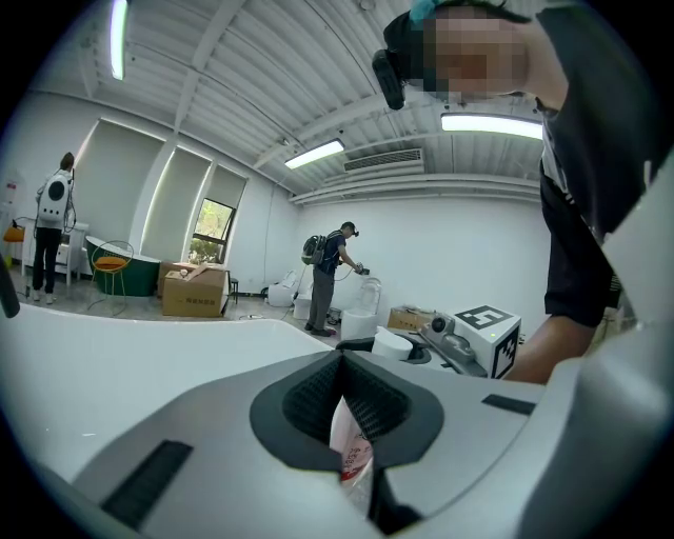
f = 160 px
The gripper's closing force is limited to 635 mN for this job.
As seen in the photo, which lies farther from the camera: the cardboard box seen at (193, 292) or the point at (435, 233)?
the point at (435, 233)
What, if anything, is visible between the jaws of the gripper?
A pale, partly transparent item with red markings is visible between the jaws.
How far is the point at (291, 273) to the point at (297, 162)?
approx. 2.41 metres
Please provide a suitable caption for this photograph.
A wrist-level fisheye view shows a gripper in a white room where several people wear backpacks or head-mounted gear.
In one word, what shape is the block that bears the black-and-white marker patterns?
Cube
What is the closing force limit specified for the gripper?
635 mN
